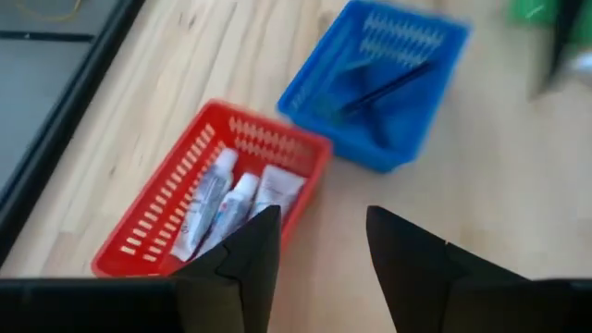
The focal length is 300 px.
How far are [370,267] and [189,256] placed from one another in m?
0.139

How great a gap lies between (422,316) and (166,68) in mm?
363

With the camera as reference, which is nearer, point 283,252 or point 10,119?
point 283,252

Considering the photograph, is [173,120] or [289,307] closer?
[289,307]

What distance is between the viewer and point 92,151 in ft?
0.992

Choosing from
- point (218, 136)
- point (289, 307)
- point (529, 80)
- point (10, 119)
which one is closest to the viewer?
point (289, 307)

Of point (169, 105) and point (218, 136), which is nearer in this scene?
point (218, 136)

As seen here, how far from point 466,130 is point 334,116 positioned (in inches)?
4.79

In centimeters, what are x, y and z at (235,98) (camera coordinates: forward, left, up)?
(31.6, 6.7, 7.5)

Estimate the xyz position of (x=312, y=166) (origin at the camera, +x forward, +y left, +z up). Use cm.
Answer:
(24.2, -1.1, 0.2)

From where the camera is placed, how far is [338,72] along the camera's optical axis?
298mm

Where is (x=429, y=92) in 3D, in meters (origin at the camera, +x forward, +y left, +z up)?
(0.263, -0.116, 0.068)

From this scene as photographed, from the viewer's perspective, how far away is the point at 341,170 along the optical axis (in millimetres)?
267

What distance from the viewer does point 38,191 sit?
283mm

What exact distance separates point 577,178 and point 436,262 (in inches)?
10.67

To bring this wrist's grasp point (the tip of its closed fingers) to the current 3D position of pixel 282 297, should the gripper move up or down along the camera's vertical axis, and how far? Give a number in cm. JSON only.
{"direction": "down", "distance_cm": 7.7}

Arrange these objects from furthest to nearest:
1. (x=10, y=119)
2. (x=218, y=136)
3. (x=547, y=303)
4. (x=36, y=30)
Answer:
1. (x=36, y=30)
2. (x=10, y=119)
3. (x=218, y=136)
4. (x=547, y=303)

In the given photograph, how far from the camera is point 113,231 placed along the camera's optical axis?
20.3 centimetres

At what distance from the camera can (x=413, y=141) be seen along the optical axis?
222 mm

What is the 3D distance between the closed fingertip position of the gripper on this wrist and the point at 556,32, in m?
0.135

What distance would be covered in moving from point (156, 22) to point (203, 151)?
24.0cm

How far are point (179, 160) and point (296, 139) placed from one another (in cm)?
9.3

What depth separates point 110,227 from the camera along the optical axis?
264 millimetres

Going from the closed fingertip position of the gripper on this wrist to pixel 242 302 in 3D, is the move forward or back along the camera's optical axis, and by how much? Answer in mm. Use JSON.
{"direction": "back", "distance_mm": 48}

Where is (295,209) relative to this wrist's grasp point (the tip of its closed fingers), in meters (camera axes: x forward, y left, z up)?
(0.097, 0.012, -0.009)

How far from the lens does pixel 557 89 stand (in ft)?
0.933

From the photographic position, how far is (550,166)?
25.2 cm
